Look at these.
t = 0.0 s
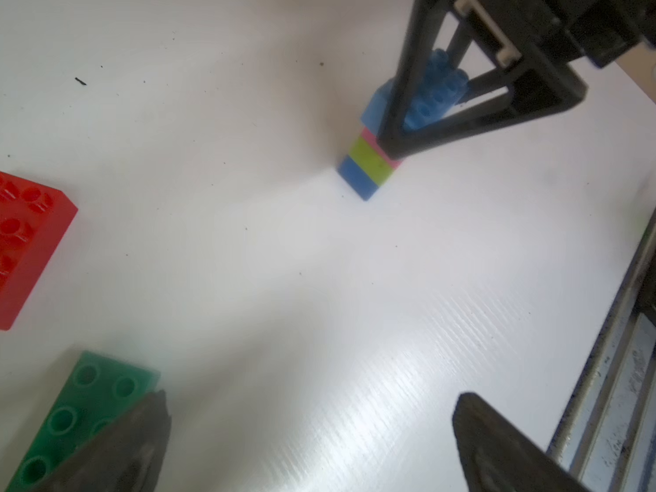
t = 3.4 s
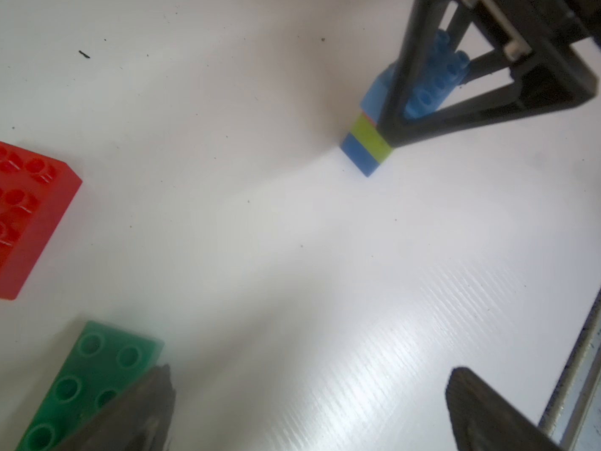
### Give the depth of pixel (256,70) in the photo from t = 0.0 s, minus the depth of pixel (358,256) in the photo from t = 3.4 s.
3.4 cm

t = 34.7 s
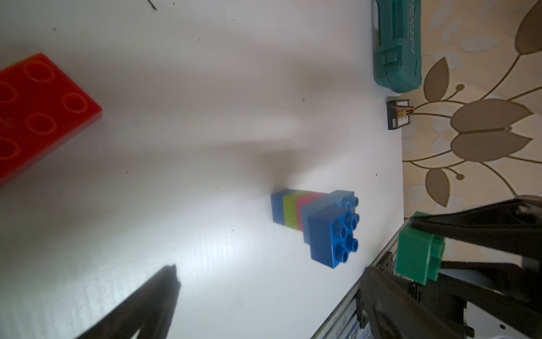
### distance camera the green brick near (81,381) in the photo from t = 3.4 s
12.0 cm

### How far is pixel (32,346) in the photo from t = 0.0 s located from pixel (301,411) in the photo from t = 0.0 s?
13.4 cm

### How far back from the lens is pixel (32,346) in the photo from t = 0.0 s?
13.0 cm

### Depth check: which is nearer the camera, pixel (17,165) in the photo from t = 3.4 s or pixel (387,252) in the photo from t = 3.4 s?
pixel (17,165) in the photo from t = 3.4 s

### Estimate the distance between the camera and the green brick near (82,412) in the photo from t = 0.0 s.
11.4 cm

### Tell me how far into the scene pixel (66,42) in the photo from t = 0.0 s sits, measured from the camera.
18.1 cm

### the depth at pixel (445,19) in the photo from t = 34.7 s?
50.9 cm

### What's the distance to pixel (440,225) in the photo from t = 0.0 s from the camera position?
23.9 cm

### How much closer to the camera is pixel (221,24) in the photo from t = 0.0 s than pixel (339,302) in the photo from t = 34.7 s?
9.7 cm

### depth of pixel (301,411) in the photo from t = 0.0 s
16.3 cm

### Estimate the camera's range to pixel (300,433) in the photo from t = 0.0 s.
15.9 cm

